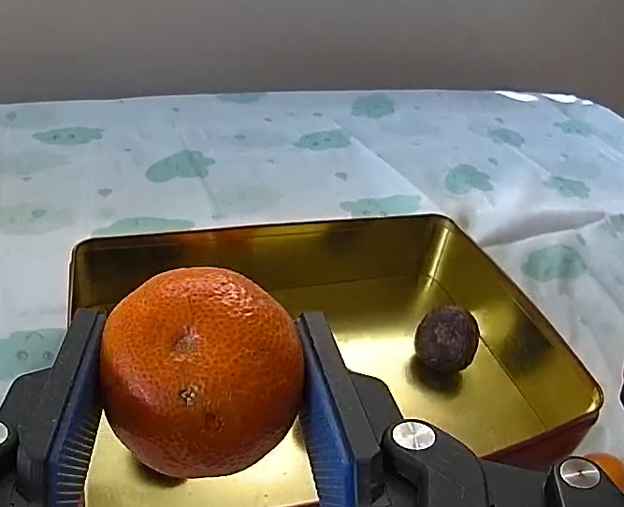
point (502,392) depth value - 31 cm
the red toffee tin seen at (541,366) depth value - 30 cm
point (355,260) depth value - 37 cm
point (438,118) depth value - 66 cm
point (484,13) depth value - 81 cm
point (130,243) depth value - 30 cm
point (544,329) depth value - 29 cm
distance camera to point (403,369) - 32 cm
